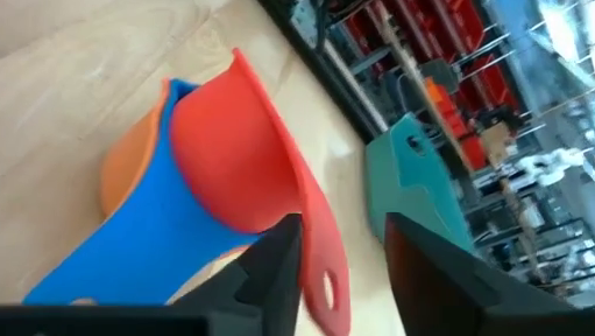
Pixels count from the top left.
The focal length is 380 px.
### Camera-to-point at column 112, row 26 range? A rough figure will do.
approx. 0.23 m

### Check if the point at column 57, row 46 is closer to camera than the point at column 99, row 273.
nope

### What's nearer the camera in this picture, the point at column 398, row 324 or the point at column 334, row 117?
the point at column 398, row 324

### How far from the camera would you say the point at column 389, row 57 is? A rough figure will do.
approx. 3.41 m

